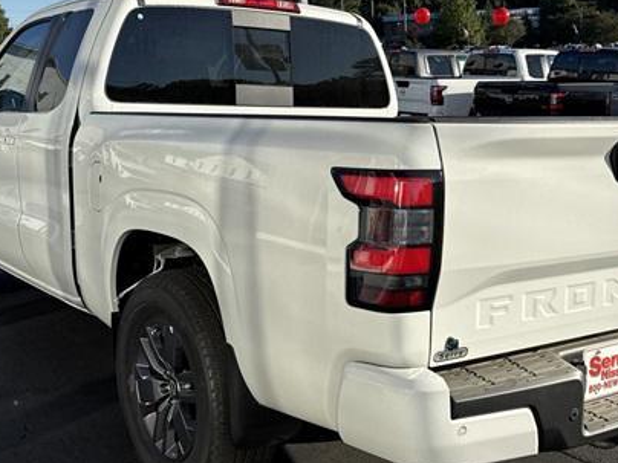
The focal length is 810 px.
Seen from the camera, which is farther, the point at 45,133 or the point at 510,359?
the point at 45,133

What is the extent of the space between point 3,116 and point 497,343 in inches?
124

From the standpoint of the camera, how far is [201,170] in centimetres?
278

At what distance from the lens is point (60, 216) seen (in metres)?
3.80

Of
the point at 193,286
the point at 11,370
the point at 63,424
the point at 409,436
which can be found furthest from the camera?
the point at 11,370

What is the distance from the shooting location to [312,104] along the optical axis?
4.36 metres

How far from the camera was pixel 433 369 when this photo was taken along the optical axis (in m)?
2.29

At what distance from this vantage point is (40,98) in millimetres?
4113

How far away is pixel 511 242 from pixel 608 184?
17.1 inches

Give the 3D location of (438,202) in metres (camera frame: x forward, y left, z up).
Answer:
(2.19, -0.35, 0.08)

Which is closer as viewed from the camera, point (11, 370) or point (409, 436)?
point (409, 436)

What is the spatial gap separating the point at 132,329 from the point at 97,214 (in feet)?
1.75

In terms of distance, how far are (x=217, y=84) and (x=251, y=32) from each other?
0.34 metres

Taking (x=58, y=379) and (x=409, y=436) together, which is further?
(x=58, y=379)

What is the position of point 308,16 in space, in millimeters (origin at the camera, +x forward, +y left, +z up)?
(4340, 3, 1162)

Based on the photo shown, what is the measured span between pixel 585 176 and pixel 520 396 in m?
0.72

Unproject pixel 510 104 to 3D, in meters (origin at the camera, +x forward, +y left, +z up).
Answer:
(12.49, -3.15, 1.99)

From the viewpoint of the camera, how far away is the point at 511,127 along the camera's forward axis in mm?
2318

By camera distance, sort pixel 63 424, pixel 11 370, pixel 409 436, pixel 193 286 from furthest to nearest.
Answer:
pixel 11 370, pixel 63 424, pixel 193 286, pixel 409 436

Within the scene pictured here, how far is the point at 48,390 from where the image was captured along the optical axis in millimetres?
4324

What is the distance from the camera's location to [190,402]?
10.0ft

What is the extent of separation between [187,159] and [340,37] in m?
1.96

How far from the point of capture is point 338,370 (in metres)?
2.34
